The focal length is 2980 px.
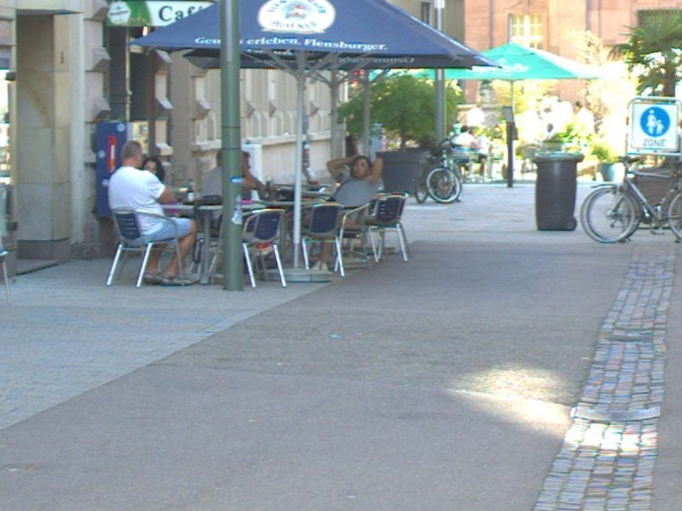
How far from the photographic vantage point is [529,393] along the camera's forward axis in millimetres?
17902

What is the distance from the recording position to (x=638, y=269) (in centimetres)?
3178

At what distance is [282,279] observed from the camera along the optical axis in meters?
28.7

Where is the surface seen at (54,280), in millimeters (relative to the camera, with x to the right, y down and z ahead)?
(-2695, 232, 28066)

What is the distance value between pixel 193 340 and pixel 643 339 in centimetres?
333

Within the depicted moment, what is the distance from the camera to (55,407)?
16186 millimetres

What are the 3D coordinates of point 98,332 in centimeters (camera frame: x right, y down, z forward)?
(-176, 56, 2174)

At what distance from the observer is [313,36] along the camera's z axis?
2766 centimetres

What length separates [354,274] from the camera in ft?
94.8

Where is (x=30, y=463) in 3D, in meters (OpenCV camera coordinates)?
(-1.41, 0.94, 13.63)

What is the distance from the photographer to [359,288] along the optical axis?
2764 cm

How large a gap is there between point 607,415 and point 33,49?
11.9 meters

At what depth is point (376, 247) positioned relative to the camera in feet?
111

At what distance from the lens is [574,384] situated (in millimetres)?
18404
